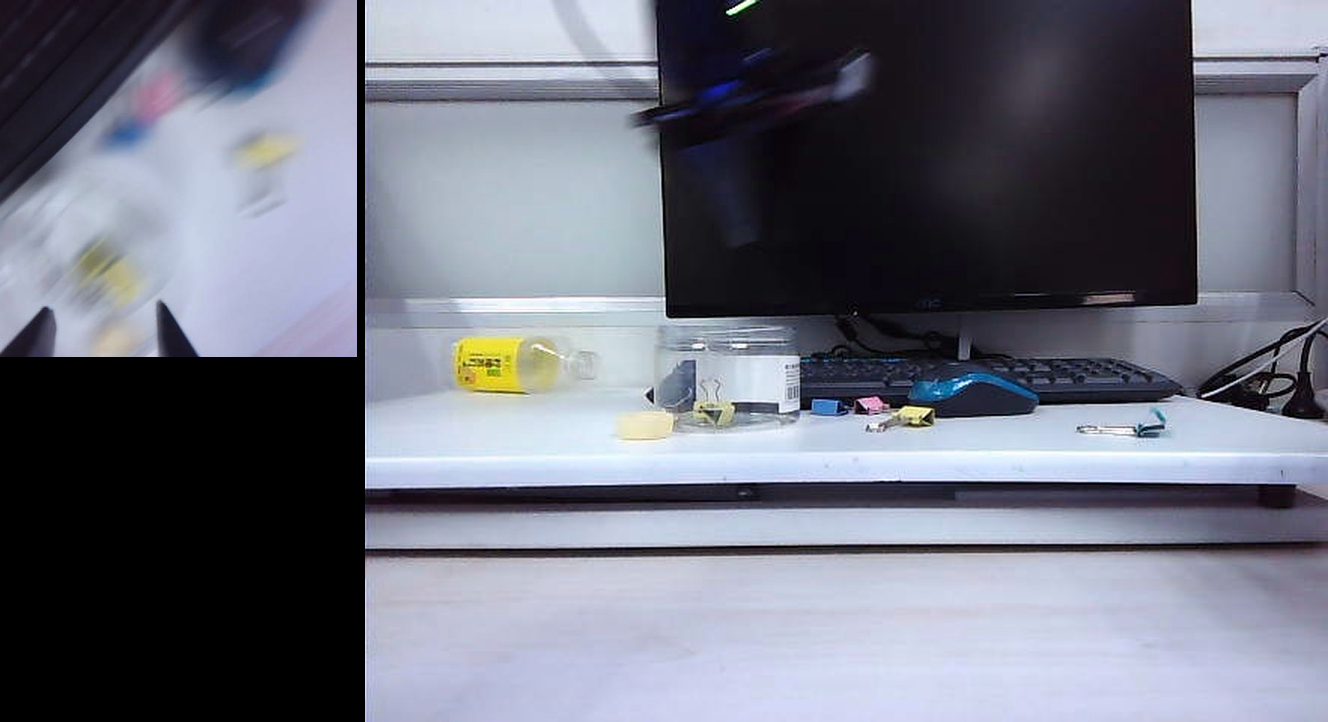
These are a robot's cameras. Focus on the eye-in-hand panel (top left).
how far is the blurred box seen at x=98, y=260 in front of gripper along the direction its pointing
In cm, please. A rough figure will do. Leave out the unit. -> 11
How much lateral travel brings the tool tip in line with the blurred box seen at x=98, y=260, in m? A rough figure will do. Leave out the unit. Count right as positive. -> -0.02
